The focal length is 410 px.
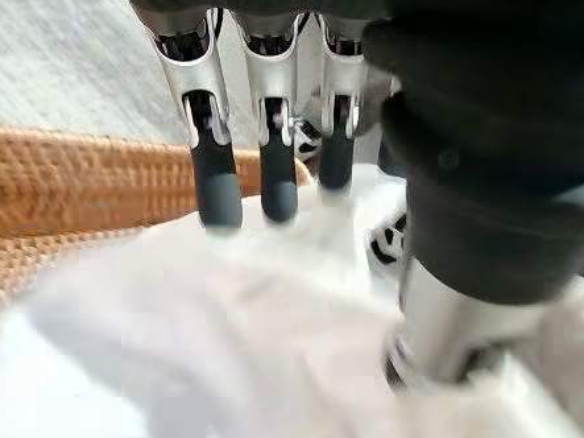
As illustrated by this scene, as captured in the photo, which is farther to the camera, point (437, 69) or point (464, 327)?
point (464, 327)

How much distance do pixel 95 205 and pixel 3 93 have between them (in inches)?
10.70

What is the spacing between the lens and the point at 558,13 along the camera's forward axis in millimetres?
43

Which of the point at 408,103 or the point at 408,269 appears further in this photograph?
the point at 408,269

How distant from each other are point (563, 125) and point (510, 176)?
0.014 meters

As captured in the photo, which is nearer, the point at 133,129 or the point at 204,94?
the point at 204,94

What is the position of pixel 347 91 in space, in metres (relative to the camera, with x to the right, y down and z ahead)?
(0.018, -0.041, 0.135)

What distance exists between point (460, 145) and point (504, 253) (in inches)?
0.95

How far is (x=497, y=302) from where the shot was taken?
86 millimetres

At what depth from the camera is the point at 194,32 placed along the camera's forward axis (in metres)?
0.109

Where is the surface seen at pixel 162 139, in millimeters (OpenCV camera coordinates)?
(-177, -109, 572)

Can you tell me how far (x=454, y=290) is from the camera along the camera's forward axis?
0.087 m

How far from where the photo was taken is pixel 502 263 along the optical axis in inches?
3.11

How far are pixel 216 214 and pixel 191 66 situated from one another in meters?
0.046

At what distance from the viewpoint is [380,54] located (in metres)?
0.070

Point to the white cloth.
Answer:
(198, 367)

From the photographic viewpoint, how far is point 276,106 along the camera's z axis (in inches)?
5.69

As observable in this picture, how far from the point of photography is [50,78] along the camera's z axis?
1.684 ft
